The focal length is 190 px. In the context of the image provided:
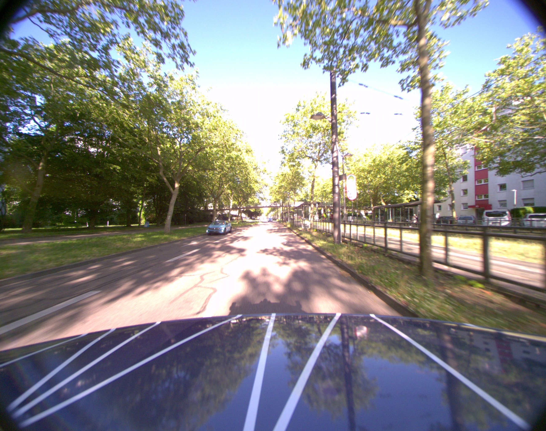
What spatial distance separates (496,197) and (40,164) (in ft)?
202

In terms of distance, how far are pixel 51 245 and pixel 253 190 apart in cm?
3533

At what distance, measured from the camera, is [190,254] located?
373 inches

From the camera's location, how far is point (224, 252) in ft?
32.3

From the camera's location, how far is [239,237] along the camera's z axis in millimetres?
17500

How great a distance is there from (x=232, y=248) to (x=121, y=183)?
1426cm

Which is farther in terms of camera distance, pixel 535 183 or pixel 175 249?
pixel 535 183

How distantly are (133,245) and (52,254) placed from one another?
350 cm

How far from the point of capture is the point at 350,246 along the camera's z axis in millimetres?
8206

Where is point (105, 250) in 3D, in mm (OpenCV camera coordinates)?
(-8133, 1610, 9246)

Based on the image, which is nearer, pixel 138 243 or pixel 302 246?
pixel 302 246

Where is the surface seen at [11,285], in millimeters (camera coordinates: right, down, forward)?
(-7119, 1838, 5191)

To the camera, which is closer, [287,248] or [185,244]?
[287,248]

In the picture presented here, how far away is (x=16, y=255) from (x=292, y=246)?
1171cm

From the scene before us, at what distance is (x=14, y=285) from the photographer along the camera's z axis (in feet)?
17.3

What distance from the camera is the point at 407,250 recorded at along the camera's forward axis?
6.94 metres

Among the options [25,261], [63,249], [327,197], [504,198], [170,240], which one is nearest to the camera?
[25,261]

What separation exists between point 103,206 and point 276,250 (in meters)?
20.0

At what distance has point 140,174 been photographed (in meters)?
19.9

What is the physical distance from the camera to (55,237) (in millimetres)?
13810

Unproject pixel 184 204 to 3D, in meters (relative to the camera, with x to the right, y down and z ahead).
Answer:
(-17.44, -2.50, 37.08)

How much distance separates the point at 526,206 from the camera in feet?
86.9

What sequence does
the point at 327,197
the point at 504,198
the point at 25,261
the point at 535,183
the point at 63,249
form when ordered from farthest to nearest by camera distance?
the point at 327,197 → the point at 504,198 → the point at 535,183 → the point at 63,249 → the point at 25,261
